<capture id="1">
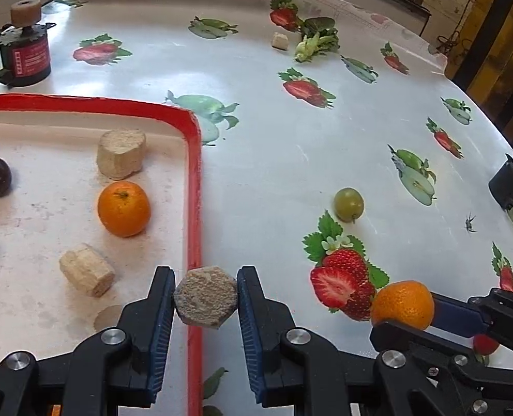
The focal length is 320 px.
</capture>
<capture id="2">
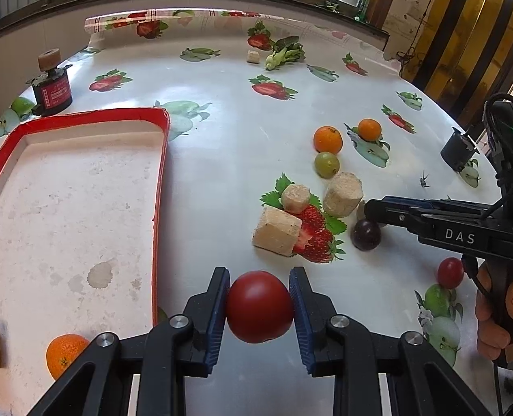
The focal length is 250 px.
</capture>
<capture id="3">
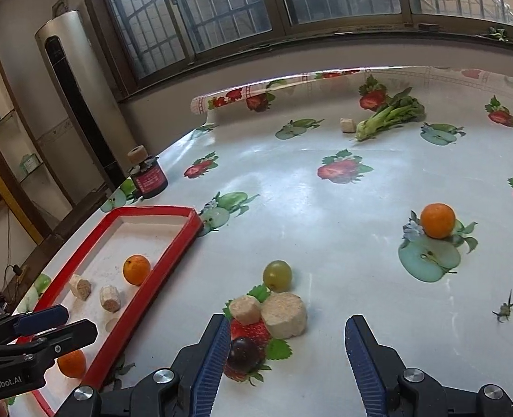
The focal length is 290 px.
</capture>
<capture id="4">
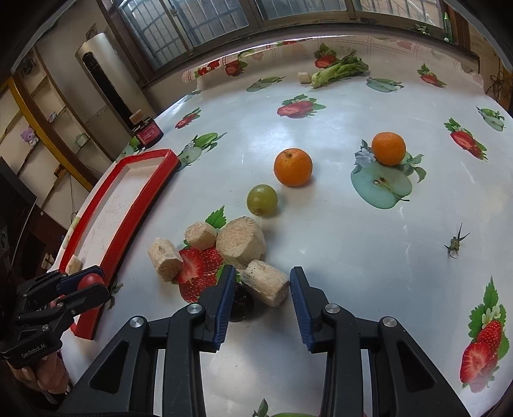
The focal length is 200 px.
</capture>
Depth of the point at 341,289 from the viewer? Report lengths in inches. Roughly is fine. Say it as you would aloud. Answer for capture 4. Five inches.
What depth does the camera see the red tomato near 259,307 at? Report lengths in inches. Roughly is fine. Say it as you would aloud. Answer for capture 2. Four inches.
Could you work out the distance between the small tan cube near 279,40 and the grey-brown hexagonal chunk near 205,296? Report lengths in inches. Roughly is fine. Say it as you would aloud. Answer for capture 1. Eighteen inches.
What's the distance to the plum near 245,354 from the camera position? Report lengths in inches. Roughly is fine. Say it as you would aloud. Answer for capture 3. Seven inches.
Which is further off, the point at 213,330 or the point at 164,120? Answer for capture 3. The point at 164,120.
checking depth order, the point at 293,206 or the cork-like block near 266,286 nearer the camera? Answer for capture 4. The cork-like block near 266,286.
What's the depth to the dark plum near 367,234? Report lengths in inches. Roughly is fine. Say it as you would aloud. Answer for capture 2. Eight inches.
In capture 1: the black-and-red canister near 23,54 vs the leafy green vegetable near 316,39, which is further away The leafy green vegetable.
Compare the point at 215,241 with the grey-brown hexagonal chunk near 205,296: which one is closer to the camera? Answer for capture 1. The grey-brown hexagonal chunk near 205,296.
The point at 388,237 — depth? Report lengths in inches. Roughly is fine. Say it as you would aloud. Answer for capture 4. Five inches.
